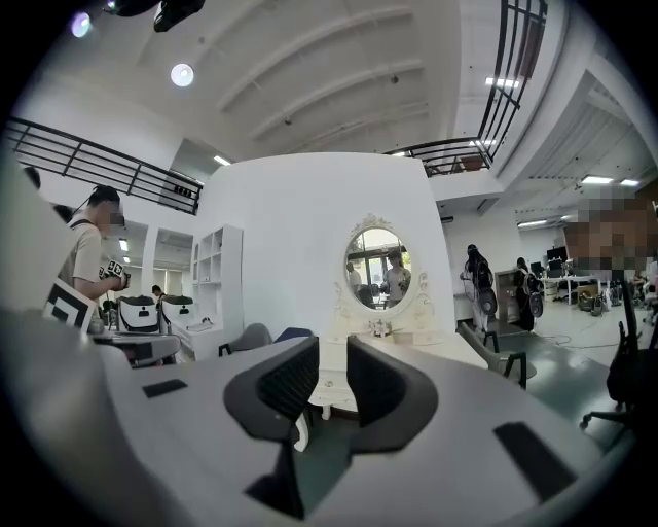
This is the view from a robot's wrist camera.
sensor-to-spot at pixel 312,211 distance (cm) = 133
deeper object, the spot at pixel 422,287 vs the spot at pixel 318,211 = spot at pixel 318,211
range to the spot at pixel 415,346 (cm) = 75
measured depth of the spot at pixel 297,169 (cm) = 149
more distant of the spot at pixel 218,154 / the spot at pixel 326,275 = spot at pixel 218,154
